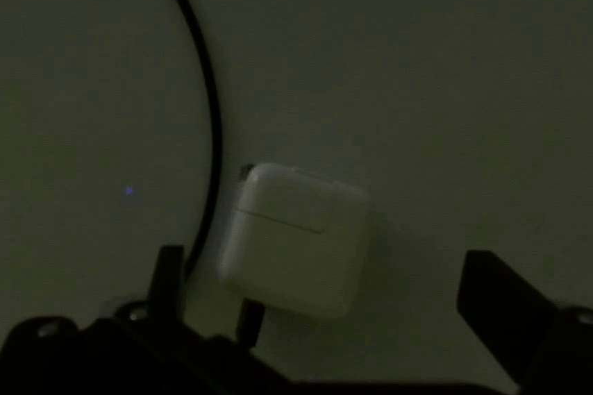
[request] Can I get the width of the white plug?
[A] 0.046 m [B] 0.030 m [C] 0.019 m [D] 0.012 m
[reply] A
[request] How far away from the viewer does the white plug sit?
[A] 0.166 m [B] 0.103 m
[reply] A
